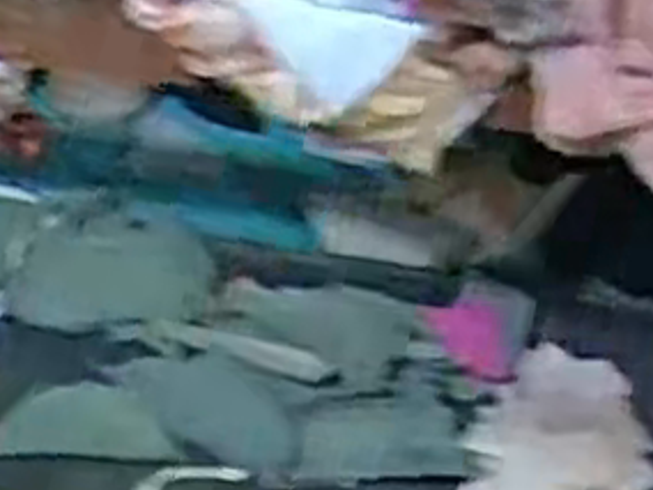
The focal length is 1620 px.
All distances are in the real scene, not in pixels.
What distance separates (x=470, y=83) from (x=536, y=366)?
26.0cm

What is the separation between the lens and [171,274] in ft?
3.294

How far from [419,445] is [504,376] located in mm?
76

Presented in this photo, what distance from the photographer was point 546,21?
2.354ft

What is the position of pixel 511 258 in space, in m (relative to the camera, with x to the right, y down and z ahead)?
(0.115, 0.008, 1.020)

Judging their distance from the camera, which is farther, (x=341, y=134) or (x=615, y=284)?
(x=615, y=284)

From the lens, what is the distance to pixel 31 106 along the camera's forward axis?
3.599ft

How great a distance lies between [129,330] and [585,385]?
0.879 ft

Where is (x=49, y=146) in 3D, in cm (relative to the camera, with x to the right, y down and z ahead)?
(-18.8, -6.7, 109.2)

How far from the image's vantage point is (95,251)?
3.363 feet

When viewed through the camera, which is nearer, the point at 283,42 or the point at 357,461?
the point at 283,42

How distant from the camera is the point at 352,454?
0.901 m

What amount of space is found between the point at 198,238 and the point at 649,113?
403 mm

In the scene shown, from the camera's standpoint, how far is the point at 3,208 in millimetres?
1029

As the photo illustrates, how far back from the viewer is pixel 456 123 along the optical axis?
76.5 centimetres

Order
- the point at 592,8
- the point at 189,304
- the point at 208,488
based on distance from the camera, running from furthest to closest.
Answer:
the point at 189,304, the point at 208,488, the point at 592,8

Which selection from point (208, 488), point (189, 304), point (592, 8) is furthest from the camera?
point (189, 304)

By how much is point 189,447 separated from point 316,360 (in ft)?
0.291

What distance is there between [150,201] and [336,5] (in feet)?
1.194

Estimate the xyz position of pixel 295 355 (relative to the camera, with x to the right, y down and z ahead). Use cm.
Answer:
(-1.8, 6.3, 93.7)

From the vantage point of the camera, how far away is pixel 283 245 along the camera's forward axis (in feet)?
3.412

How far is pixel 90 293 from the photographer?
98.1 cm

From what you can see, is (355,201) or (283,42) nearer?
(283,42)
